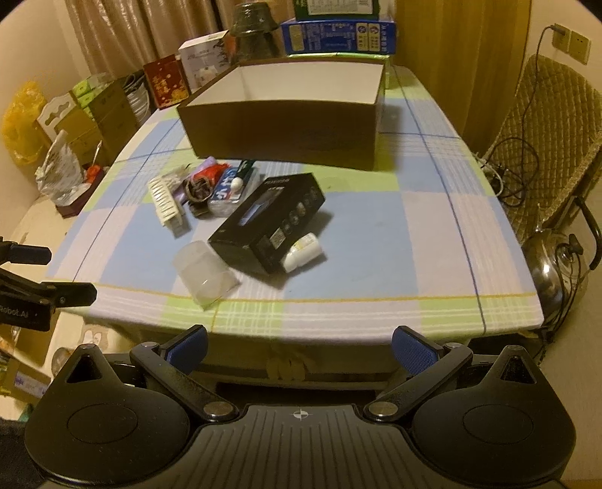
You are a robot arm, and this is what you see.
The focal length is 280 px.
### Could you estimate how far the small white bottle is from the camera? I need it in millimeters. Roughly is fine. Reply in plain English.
I'd estimate 308 mm.

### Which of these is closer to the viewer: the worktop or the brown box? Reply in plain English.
The worktop is nearer.

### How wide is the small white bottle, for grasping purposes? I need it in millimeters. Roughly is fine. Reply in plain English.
Looks like 26 mm.

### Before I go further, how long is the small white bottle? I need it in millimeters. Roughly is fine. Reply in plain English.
Best guess, 49 mm.

